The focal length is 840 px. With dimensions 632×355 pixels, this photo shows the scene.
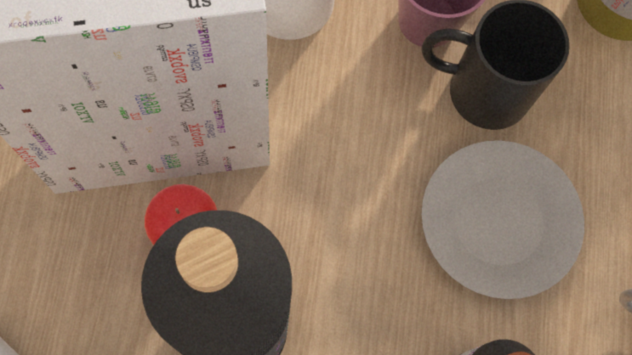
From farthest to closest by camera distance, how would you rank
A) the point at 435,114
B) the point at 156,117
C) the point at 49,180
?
the point at 435,114, the point at 49,180, the point at 156,117

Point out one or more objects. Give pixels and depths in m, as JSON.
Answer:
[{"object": "mug", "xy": [510, 51], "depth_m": 0.776}, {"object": "bottle", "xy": [219, 293], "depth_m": 0.434}, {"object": "plate", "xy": [503, 219], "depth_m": 0.747}, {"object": "box", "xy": [108, 59], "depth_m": 0.502}]

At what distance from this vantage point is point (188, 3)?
0.472m

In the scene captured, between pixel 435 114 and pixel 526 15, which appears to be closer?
pixel 526 15

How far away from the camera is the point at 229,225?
47.2 centimetres

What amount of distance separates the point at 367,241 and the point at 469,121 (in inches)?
5.80

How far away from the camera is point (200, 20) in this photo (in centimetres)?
47.3

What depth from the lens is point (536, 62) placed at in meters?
0.756

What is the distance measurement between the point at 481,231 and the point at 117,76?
1.190 ft

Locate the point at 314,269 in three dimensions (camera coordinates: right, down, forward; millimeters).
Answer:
(-2, 80, 731)

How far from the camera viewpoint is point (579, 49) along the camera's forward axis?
80.2cm

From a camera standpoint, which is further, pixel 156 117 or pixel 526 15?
pixel 526 15

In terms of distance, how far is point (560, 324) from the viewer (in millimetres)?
727

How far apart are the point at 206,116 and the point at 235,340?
0.669 feet

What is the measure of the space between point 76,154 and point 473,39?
0.331m

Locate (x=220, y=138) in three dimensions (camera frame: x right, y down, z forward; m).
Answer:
(-0.075, -0.031, 0.666)

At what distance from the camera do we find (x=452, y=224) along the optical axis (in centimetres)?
74.2

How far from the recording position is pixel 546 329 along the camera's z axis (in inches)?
28.57
